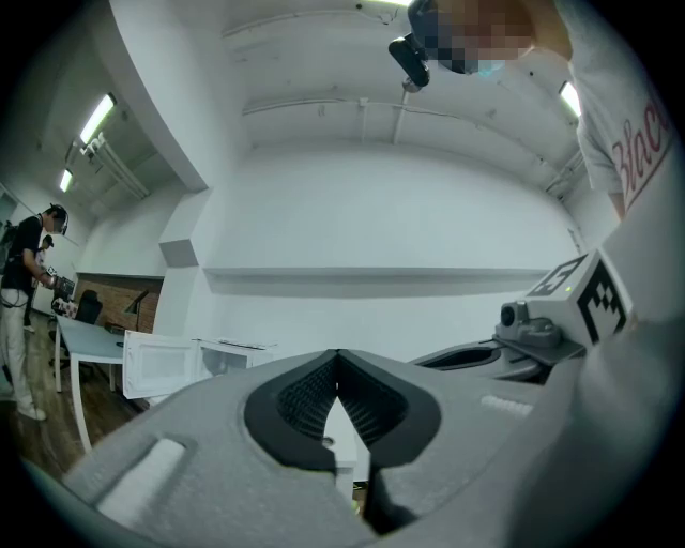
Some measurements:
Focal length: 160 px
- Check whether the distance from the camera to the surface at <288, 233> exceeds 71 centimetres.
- Yes
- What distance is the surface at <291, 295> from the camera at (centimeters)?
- Approximately 105.9 centimetres.
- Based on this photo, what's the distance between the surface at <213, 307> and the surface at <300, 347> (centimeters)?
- That's roughly 75.4 centimetres.
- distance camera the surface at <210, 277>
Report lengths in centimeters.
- Somewhere near 105.4 centimetres.
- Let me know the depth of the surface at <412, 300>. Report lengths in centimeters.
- Maybe 102.2 centimetres.
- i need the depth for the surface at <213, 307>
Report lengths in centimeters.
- About 103.4 centimetres.
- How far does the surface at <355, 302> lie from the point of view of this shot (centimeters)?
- The depth is 103.1 centimetres.
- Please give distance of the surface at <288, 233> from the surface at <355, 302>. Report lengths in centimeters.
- Estimated: 64.8 centimetres.
